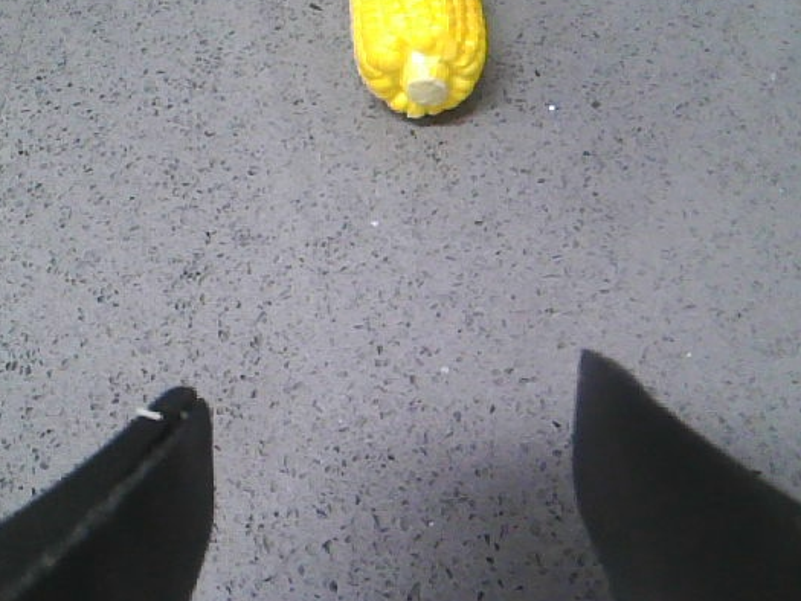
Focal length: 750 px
How do I reposition the tool tip sideways and up or down so it's aimed at the corn at <415, 5>? Reply in plain English.
The in-plane displacement between the gripper axis and the corn at <415, 5> amounts to 0.7 centimetres to the right and 5.2 centimetres up.
how far till the fingertips are even with the corn at <415, 5>
Reply in plain English.
The along-axis distance from the fingertips to the corn at <415, 5> works out to 17.9 centimetres.
